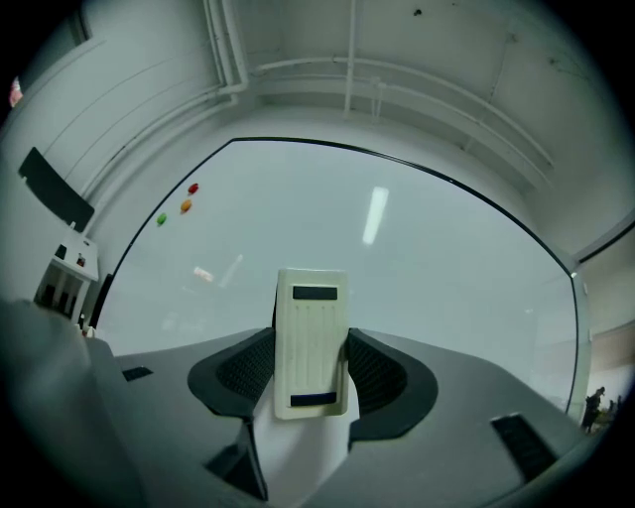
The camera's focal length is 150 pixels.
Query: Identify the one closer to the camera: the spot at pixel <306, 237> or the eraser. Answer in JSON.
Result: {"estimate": "eraser"}
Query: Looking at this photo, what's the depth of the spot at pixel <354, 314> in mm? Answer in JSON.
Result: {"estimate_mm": 142}
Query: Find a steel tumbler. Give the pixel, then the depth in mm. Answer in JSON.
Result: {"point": null, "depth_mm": null}
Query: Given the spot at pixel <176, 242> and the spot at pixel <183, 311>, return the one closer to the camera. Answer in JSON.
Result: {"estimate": "spot at pixel <183, 311>"}
